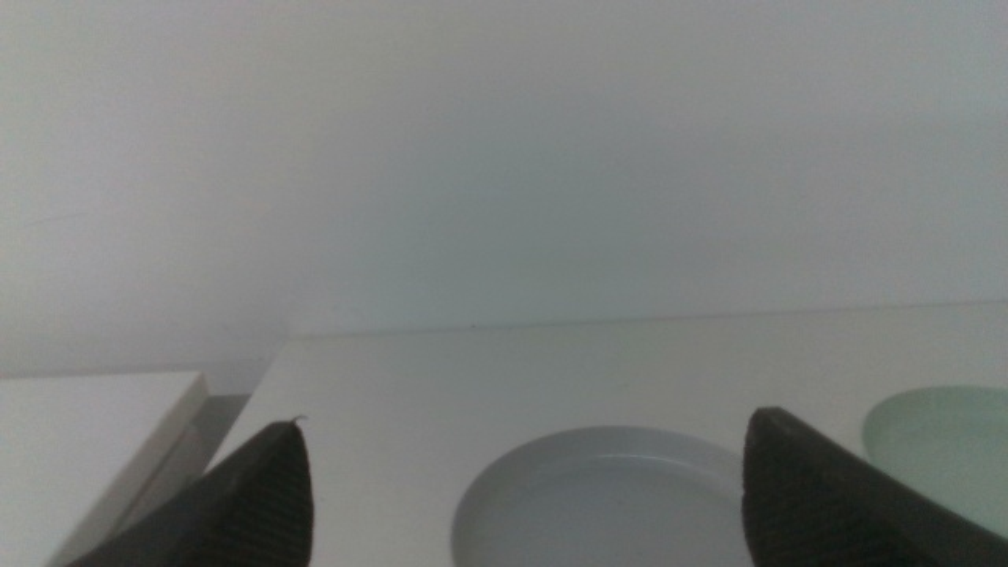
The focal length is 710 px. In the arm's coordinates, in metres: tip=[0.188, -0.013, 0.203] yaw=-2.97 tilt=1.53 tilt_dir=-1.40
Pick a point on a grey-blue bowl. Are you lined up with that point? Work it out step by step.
Grey-blue bowl: pixel (607, 504)
Going straight down, the gripper lands: below the picture
Error right in the picture ≈ 0.053 m
Error up in the picture ≈ 0.238 m
Picture right, in the arm's axes = (cos(yaw), sin(yaw)) = (cos(-2.97), sin(-2.97)) = (-0.985, -0.171)
Picture up, in the arm's axes = (-sin(yaw), cos(yaw)) = (0.171, -0.985)
Move = error right × picture right + error up × picture up = 0.053 × (-0.985, -0.171) + 0.238 × (0.171, -0.985) = (-0.012, -0.243) m
New position = tip + move = (0.188, -0.013) + (-0.012, -0.243) = (0.176, -0.256) m
Distance to move = √((-0.012)² + (-0.243)²) = 0.243 m
Lined up (within 0.02 m)? 0.243 ≥ 0.02, so no
